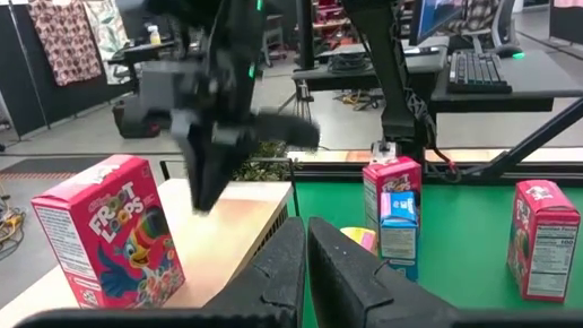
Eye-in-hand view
[request] the spot at pixel (15, 309) or the spot at pixel (488, 264) nearer to camera
[reply] The spot at pixel (15, 309)
[request] Judge whether the spot at pixel (223, 247) lies more than 20 in away from the camera. Reply YES or NO.
[reply] NO
[request] Estimate depth: the spot at pixel (36, 144).
[reply] Approximately 174.4 in
[request] Find the depth of the spot at pixel (531, 136).
[reply] Approximately 25.7 in
[request] Distance of the spot at pixel (392, 281) from the lens?
[reply] Approximately 2.7 in
